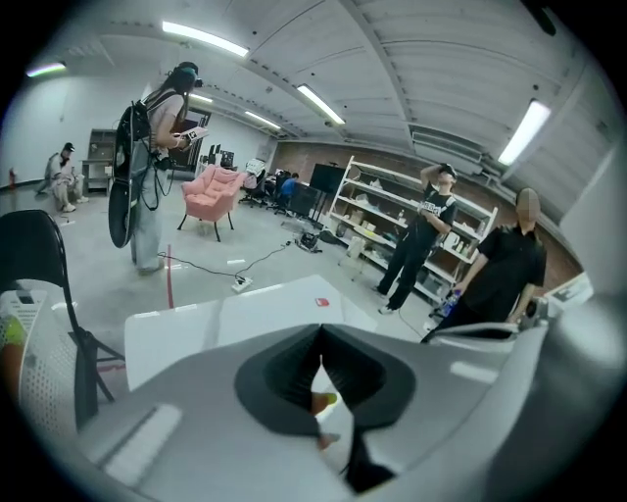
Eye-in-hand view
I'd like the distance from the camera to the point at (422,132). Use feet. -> That's 6.1 feet.
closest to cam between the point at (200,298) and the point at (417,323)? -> The point at (200,298) is the nearer one.
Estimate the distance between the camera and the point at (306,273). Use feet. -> 5.8 feet or so.
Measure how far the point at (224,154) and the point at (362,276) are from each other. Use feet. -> That's roughly 11.2 feet.
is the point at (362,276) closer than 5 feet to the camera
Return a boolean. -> false
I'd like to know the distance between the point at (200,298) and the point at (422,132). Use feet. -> About 12.3 feet, straight-line.
